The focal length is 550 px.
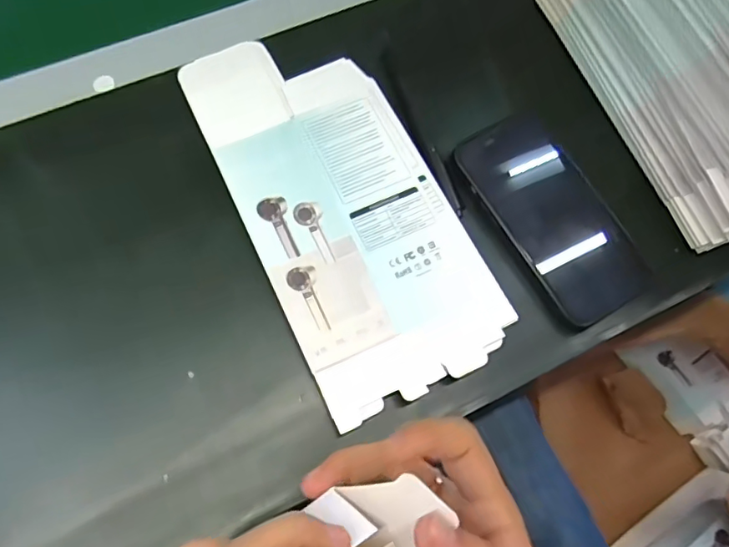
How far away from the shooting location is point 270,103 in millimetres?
372

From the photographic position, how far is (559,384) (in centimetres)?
106.8

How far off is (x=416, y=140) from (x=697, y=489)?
1009 millimetres

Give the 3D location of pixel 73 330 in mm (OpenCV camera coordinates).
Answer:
(-180, 35, 326)

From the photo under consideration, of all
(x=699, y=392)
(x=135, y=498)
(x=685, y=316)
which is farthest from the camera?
(x=699, y=392)

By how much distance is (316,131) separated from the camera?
36.7cm

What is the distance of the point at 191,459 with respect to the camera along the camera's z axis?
1.017 ft

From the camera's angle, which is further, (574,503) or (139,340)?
(574,503)

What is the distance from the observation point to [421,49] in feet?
1.395

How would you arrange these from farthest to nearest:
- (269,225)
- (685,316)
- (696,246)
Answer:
(685,316), (696,246), (269,225)

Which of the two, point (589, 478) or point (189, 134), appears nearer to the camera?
point (189, 134)

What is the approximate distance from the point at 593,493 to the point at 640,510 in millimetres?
84

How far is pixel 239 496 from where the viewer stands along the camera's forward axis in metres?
0.305

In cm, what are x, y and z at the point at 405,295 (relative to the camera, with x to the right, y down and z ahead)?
(2.4, 1.3, 33.8)

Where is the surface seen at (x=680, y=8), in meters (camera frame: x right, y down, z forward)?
(0.195, -0.164, 0.352)

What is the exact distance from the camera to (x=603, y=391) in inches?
41.02

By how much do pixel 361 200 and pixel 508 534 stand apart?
21.0 cm

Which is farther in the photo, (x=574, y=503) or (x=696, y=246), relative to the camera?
(x=574, y=503)

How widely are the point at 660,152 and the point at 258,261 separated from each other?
0.932ft

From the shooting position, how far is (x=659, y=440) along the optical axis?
1.076 m

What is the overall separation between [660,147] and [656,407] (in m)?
0.846

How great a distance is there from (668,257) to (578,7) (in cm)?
19.4

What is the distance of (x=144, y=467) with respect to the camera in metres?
0.304
